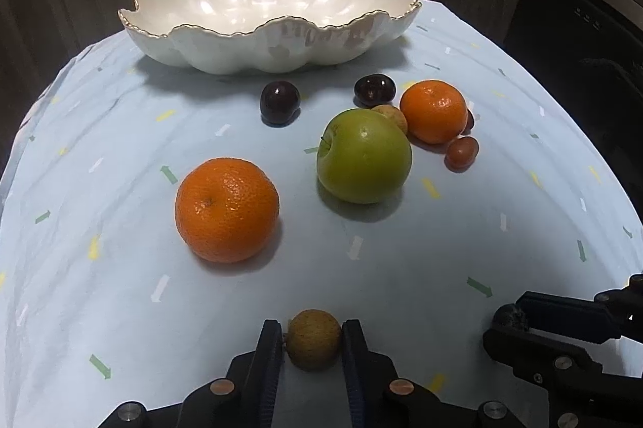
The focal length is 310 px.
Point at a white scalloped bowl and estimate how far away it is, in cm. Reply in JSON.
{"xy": [251, 19], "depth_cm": 28.2}
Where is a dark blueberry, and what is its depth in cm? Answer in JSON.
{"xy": [374, 90], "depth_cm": 19.4}
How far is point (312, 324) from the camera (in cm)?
11.5
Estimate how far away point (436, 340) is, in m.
0.128
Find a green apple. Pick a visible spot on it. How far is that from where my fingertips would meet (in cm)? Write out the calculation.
Where the fingertips would meet: at (309, 331), depth ≈ 13.1 cm
Green apple: at (363, 154), depth ≈ 13.3 cm
Forward = object depth - fingertip depth = 13.3 - 13.1 = 0.2 cm
Right of the fingertips ≈ 2.4 cm
Down from the fingertips ≈ -7.8 cm
Total distance = √(forward² + right² + down²) = √(0.2² + 2.4² + (-7.8)²) = 8.2 cm
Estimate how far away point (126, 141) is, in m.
0.184
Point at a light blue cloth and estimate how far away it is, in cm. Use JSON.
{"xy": [87, 282], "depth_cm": 13.4}
